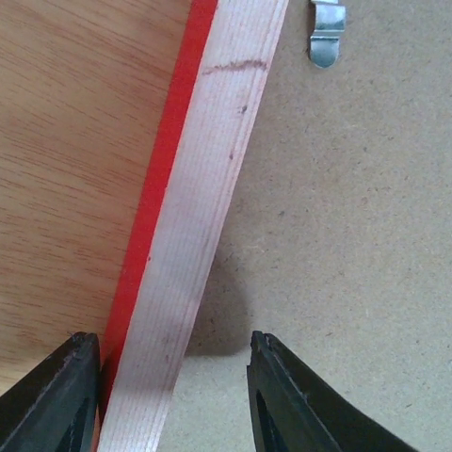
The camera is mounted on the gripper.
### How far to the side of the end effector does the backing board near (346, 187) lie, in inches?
2.1 inches right.

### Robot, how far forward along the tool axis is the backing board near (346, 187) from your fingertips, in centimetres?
About 3.8 centimetres.

